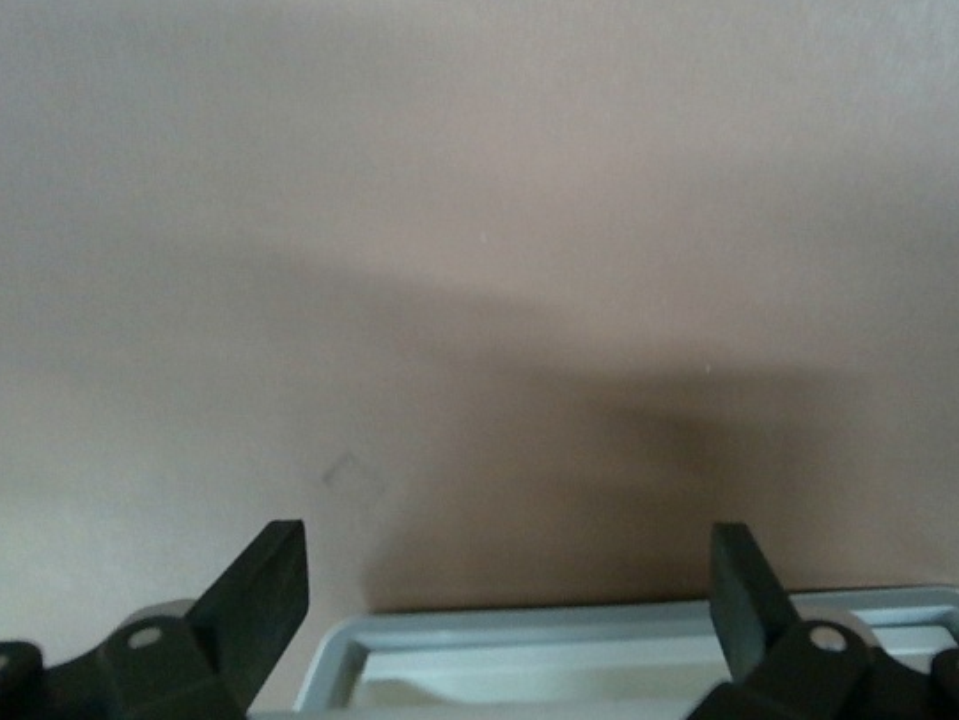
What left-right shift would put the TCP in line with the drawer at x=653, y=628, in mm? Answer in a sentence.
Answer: Lining my fingers up with the drawer at x=653, y=628 takes a sideways move of 54 millimetres to the right.
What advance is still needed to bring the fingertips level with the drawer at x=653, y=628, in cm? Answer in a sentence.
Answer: The fingertips would come level with the drawer at x=653, y=628 after a forward move of 12.2 centimetres.
